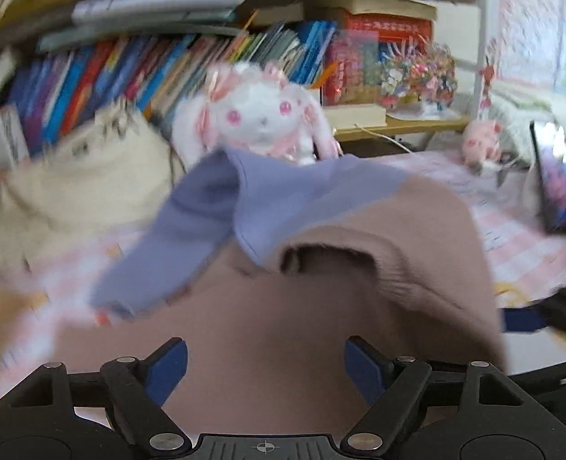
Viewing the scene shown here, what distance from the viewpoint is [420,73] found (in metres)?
0.546

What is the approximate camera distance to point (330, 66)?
1.724ft

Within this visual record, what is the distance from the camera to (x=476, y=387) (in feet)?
0.235

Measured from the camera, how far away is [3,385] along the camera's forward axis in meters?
0.207

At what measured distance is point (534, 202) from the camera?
0.406m

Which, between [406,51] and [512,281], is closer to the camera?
[512,281]

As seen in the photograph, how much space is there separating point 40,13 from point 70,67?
0.109 m

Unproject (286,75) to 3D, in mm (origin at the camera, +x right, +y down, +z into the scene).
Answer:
(8, -258, 523)

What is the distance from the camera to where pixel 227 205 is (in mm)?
365

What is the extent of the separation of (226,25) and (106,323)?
42.4 centimetres

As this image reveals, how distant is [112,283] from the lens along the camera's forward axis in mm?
313

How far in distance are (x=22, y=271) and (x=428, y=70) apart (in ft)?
2.380

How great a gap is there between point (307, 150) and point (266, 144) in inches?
2.53

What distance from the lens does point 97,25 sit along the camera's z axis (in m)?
0.345

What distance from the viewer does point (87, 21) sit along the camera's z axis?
31.5 centimetres

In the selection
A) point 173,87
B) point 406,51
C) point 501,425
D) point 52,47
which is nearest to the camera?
point 501,425

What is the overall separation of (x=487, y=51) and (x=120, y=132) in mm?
666

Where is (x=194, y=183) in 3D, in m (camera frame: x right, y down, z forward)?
(-0.101, -0.054, 0.379)

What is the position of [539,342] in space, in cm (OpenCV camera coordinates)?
(24.2, 9.7, 23.5)

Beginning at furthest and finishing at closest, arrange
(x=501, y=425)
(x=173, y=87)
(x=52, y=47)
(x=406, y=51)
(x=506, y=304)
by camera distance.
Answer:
1. (x=406, y=51)
2. (x=173, y=87)
3. (x=52, y=47)
4. (x=506, y=304)
5. (x=501, y=425)

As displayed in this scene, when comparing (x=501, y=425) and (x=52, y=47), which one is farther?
(x=52, y=47)

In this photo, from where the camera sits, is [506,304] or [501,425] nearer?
[501,425]

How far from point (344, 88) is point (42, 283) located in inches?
21.58
